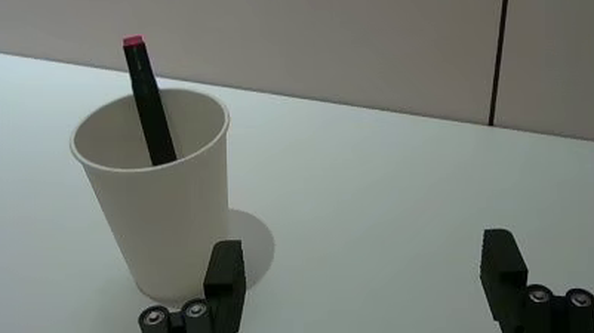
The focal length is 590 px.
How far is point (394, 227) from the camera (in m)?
0.422
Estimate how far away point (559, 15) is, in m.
0.461
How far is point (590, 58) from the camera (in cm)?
47.1
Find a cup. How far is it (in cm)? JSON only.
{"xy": [165, 210], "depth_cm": 31.7}
